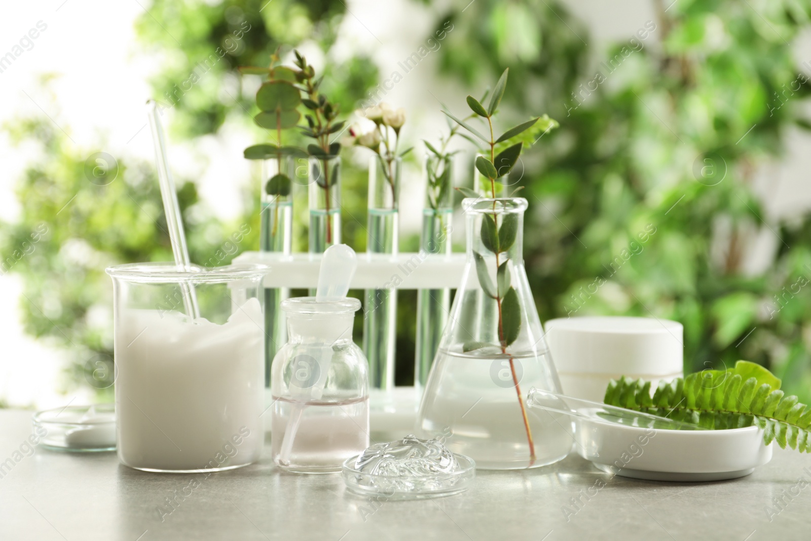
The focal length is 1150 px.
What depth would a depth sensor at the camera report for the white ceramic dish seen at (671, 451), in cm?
58.0
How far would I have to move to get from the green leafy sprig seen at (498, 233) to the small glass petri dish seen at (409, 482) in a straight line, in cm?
13.9
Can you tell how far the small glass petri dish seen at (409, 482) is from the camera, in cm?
55.8
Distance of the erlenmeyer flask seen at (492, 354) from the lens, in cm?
60.6
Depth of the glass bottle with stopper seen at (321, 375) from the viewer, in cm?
59.0
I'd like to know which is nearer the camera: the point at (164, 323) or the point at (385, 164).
point at (164, 323)
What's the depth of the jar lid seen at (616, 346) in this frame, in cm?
64.8
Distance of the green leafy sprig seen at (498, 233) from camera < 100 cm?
yes
